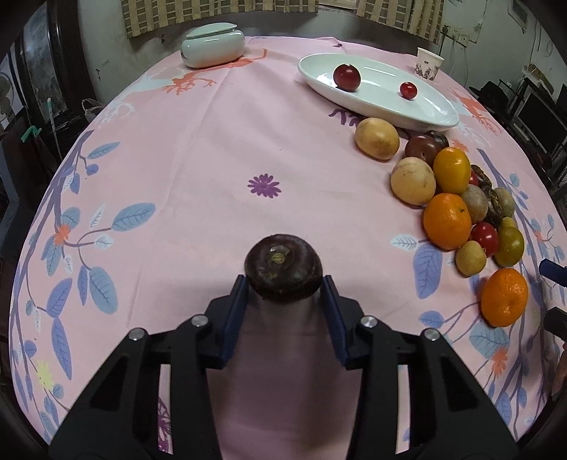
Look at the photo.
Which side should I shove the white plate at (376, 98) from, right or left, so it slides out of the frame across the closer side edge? left
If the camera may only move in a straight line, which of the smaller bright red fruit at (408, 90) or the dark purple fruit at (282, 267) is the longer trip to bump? the smaller bright red fruit
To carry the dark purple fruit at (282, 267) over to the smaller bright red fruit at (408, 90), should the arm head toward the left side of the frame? no
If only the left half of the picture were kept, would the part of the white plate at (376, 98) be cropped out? yes
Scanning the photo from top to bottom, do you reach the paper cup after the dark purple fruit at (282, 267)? no
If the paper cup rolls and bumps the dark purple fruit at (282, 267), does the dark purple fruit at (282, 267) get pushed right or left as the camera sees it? left
